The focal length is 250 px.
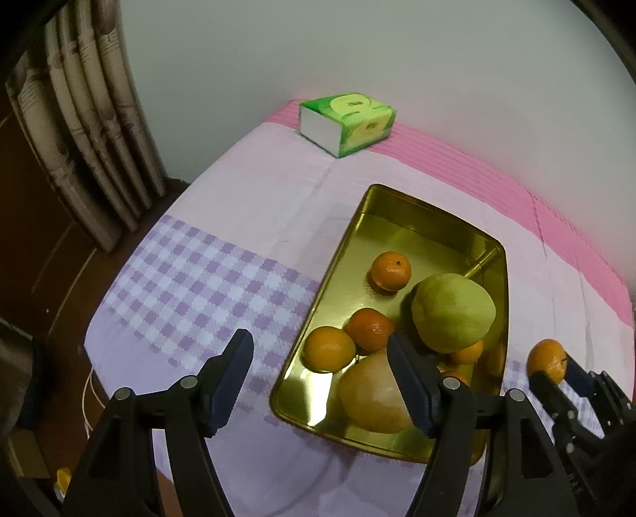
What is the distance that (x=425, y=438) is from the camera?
0.530 ft

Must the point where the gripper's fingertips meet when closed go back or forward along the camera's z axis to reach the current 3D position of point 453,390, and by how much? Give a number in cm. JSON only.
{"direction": "back", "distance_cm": 6.4}

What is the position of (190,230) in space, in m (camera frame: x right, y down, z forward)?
(-0.144, -0.043, 0.247)

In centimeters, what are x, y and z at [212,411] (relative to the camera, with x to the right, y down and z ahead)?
(-3.4, 4.6, 6.3)

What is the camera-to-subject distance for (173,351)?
0.599ft

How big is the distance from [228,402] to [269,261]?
17.0 centimetres

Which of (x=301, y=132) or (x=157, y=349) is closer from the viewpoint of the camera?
(x=157, y=349)

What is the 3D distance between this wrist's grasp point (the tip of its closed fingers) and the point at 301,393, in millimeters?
83

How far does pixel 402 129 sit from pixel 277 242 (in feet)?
1.151

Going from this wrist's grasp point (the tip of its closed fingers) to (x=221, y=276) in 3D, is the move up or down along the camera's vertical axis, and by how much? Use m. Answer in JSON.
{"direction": "up", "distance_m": 0.027}

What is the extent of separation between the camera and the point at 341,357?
0.169 metres

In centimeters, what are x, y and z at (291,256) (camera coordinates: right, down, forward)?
(-2.7, -1.2, 24.1)

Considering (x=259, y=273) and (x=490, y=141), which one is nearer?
(x=259, y=273)

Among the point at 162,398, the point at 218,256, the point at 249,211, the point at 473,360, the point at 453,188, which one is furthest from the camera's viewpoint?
the point at 453,188

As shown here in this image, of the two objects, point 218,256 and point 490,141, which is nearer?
point 218,256

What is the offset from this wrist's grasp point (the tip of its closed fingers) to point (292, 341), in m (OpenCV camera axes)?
(-0.022, 0.027, 0.071)

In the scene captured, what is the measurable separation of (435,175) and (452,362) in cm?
28.2

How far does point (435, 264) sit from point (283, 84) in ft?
1.565

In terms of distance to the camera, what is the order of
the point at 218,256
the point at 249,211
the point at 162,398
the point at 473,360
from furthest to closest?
1. the point at 249,211
2. the point at 218,256
3. the point at 473,360
4. the point at 162,398

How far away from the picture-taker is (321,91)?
1.344 feet

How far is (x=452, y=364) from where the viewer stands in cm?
19.4

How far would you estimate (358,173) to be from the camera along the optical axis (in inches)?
12.42

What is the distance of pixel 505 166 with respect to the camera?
0.361 m

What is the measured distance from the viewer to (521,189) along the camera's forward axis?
362mm

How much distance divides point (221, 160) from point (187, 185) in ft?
2.370

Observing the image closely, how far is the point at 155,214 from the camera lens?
2.858ft
